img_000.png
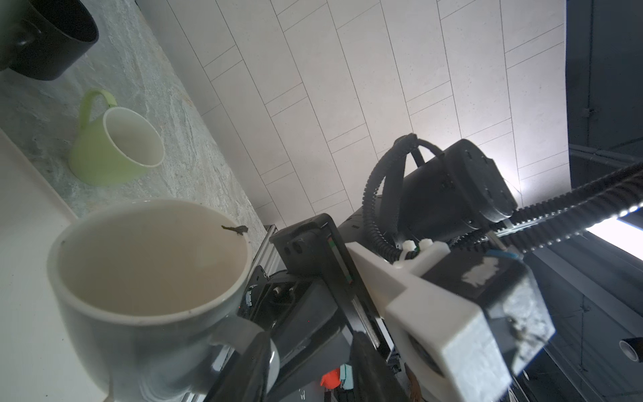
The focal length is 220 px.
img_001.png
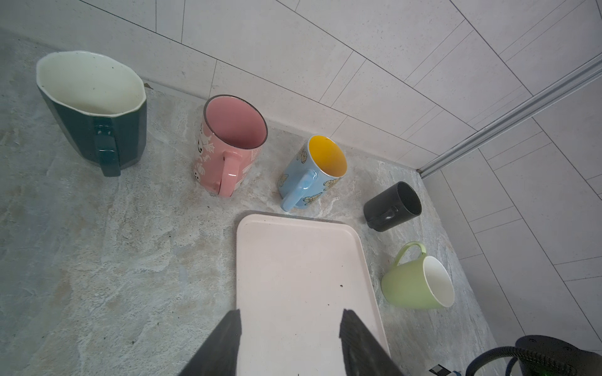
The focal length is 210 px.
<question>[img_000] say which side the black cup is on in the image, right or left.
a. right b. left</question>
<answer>b.</answer>
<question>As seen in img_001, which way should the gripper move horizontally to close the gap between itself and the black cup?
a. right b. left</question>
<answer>a.</answer>
